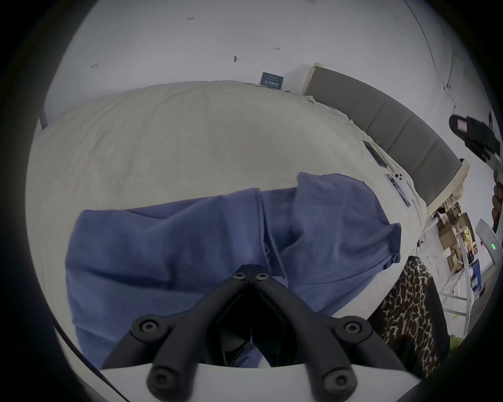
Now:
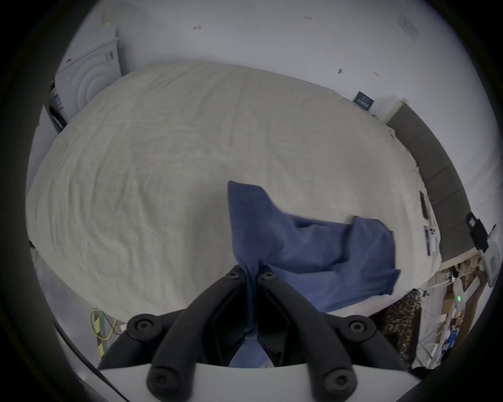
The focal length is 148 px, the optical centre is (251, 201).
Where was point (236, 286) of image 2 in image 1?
on the gripper
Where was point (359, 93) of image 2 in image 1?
[264, 74]
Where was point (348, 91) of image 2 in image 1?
[250, 76]
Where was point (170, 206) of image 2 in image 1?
out of view
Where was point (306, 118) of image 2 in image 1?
[167, 105]
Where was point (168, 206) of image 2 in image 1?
out of view
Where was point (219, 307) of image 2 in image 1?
on the gripper
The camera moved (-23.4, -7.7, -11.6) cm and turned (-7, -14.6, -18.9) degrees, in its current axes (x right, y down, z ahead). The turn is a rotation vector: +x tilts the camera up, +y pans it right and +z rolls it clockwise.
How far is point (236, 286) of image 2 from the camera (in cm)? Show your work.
Match in image 1: it moves with the camera, so can't triangulate
Estimated depth ≈ 7.6 cm
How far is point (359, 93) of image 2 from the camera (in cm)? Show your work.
Match in image 1: (264, 74)
Lens distortion: too large to triangulate
Estimated depth ≈ 72.6 cm
